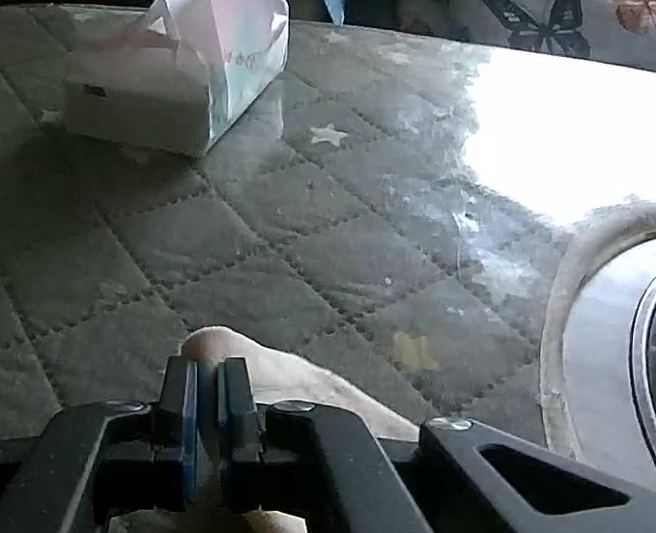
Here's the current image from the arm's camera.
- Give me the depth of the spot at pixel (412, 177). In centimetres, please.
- 35.7 cm.
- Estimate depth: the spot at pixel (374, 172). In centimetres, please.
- 35.9 cm.
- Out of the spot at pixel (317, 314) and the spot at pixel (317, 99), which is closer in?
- The spot at pixel (317, 314).
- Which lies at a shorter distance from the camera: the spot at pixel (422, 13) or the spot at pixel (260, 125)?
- The spot at pixel (260, 125).
